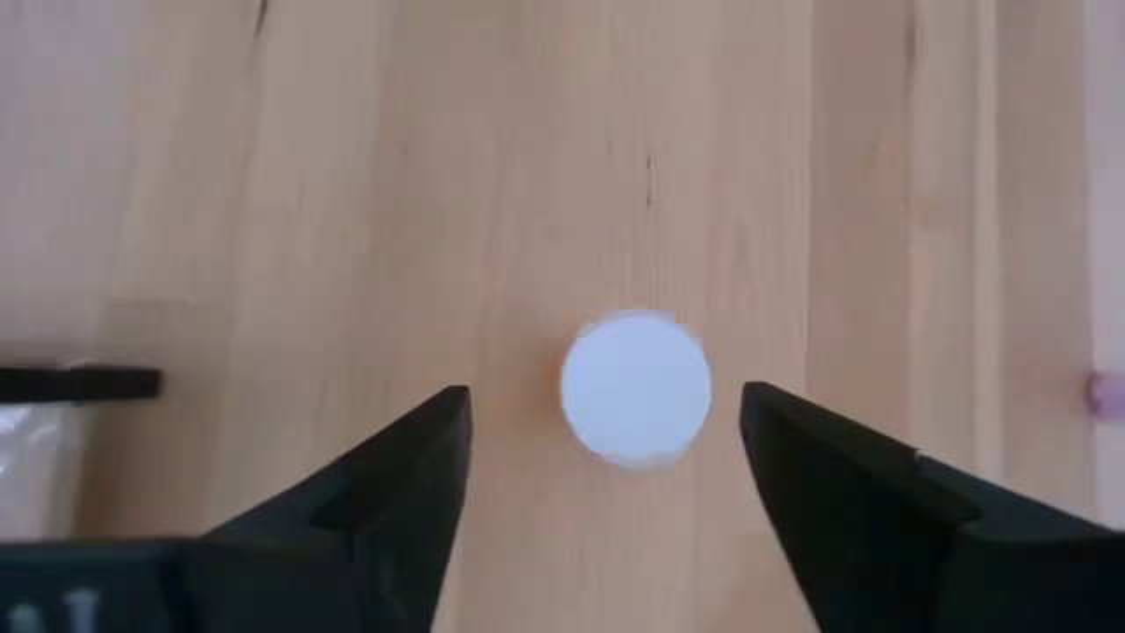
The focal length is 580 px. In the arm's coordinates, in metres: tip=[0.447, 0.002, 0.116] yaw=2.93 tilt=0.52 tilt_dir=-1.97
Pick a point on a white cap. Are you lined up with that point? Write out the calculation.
White cap: pixel (637, 387)
Spot straight below the gripper: (577, 405)
Error right in the image ~ 0.017 m
Error up in the image ~ 0.006 m
Image right, in the arm's axes = (cos(yaw), sin(yaw)) = (cos(2.93), sin(2.93)) = (-0.978, 0.210)
Image up, in the arm's axes = (-sin(yaw), cos(yaw)) = (-0.210, -0.978)
Move = error right * image right + error up * image up = 0.017 * (-0.978, 0.210) + 0.006 * (-0.210, -0.978) = (-0.018, -0.002) m
Target = tip + move = (0.447, 0.002) + (-0.018, -0.002) = (0.429, 0.000) m
Distance to move = sqrt((-0.018)**2 + (-0.002)**2) = 0.018 m
Lined up (within 0.02 m)? 0.018 < 0.02, so yes
